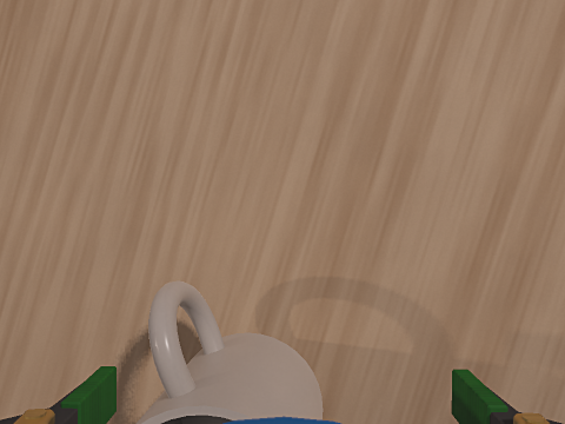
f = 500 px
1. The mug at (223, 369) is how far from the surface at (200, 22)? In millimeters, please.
163 millimeters
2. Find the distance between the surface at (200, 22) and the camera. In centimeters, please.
24.6 centimeters
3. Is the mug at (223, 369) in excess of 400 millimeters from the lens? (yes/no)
no
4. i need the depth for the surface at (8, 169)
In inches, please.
10.1 inches
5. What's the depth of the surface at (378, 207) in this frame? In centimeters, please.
24.0 centimeters
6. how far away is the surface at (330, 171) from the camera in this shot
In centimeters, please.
24.2 centimeters
